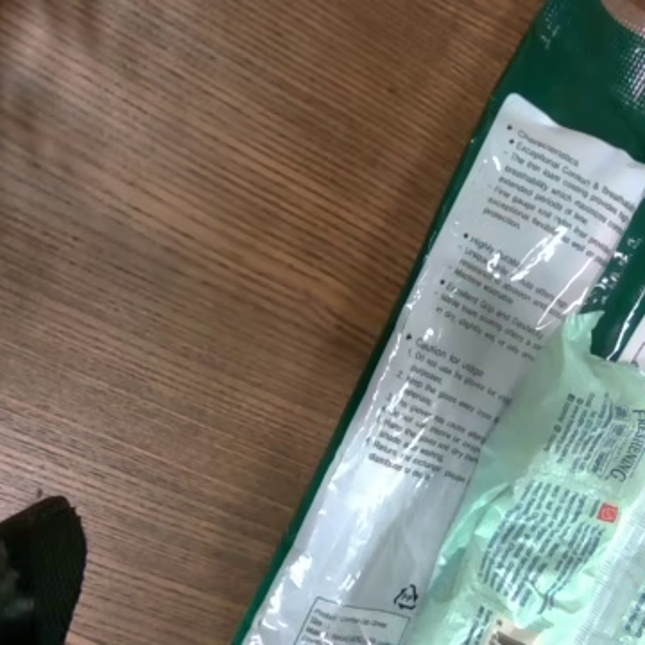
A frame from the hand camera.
Prompt: left or right of the gripper, the pale green packet?
Response: right

Prompt: In this wrist-cam shot, is the package near (622, 142) on the left or the right side of the fingers?
Response: right

Prompt: How far does the TCP still need to travel forward to reach the level of the package near (622, 142)?
Response: 4.6 inches

